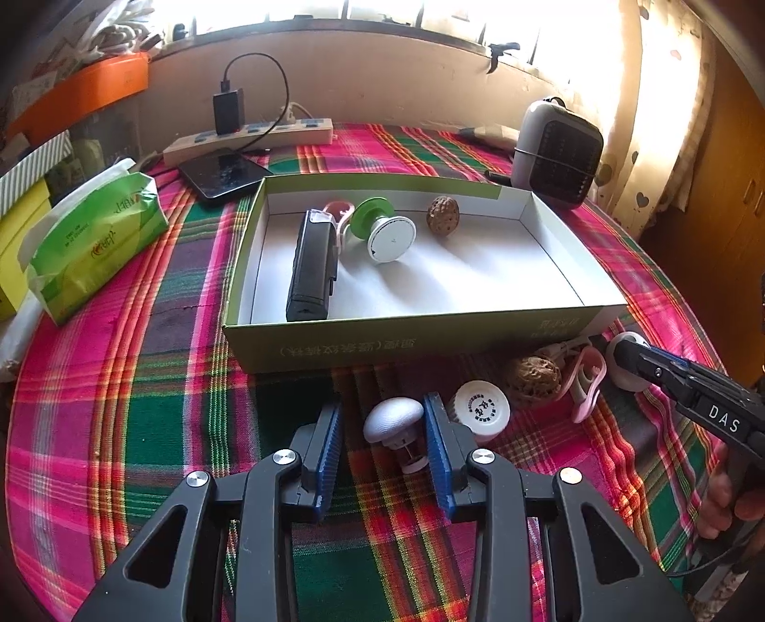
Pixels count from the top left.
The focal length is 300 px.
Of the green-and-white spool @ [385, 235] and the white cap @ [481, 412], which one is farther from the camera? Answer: The green-and-white spool.
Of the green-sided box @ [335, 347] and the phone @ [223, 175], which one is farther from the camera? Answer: The phone.
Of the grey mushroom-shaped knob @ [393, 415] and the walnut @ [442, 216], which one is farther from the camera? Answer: The walnut.
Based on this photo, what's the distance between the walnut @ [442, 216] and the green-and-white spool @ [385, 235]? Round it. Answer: Approximately 6 cm.
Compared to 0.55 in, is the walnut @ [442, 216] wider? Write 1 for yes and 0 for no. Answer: 1
